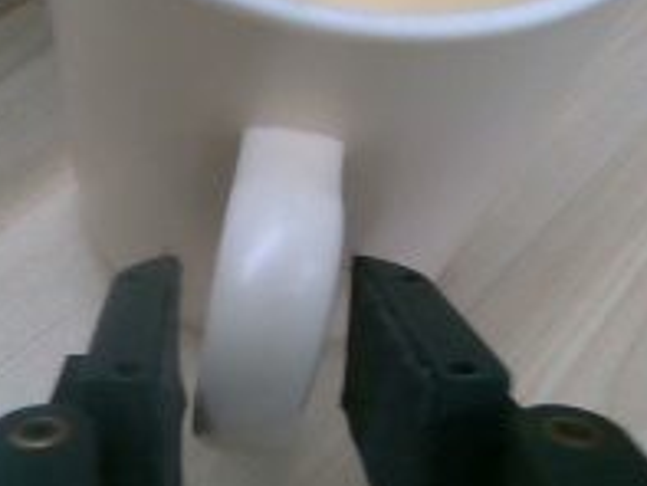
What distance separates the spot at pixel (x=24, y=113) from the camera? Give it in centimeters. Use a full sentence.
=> The spot at pixel (x=24, y=113) appears at a camera distance of 16.2 cm.
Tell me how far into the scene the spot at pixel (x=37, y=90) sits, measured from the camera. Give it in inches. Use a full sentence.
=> Along the camera's viewing axis, the spot at pixel (x=37, y=90) is 6.5 in out.
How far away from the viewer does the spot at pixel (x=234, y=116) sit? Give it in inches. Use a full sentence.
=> The distance between the lens and the spot at pixel (x=234, y=116) is 3.3 in.
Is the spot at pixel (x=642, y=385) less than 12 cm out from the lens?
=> Nope
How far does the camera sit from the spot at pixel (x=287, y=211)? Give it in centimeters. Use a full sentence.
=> Seen from the camera, the spot at pixel (x=287, y=211) lies at a depth of 7.7 cm.
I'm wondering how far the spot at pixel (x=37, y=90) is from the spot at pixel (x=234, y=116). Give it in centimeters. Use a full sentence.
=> distance from the spot at pixel (x=234, y=116) to the spot at pixel (x=37, y=90) is roughly 10.4 cm
